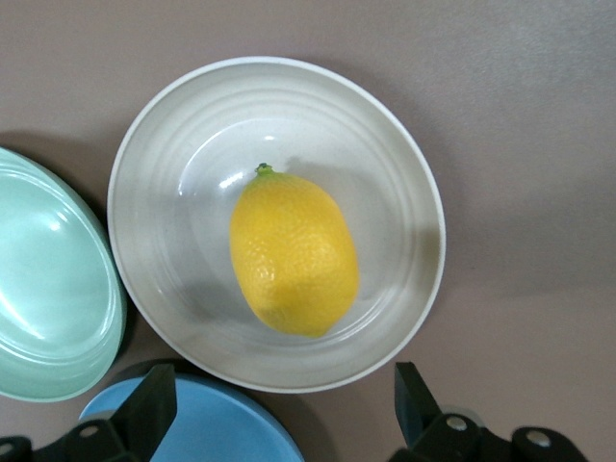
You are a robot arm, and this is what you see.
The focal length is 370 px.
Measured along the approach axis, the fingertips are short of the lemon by 0.010 metres.
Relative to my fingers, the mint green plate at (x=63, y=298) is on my left.
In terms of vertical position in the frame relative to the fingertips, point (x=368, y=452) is further down.
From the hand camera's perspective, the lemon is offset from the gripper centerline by 0.049 metres up.
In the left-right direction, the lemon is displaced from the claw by 0.004 metres right.
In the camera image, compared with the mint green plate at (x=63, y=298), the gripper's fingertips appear lower.
